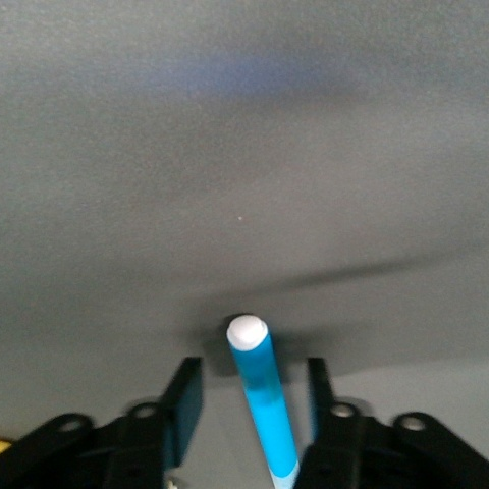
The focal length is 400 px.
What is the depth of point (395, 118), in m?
0.108
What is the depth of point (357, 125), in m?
0.109
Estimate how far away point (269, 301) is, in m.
0.144
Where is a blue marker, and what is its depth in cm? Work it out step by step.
Location: (261, 392)
Endpoints: (248, 407), (284, 396)
Span in pixels = √((284 − 248)² + (407 − 396)²) = 38 px
Actual span ≈ 1.6 cm
Distance from the camera = focal length × actual span / span in pixels = 400 × 1.6 / 38 = 16.8 cm
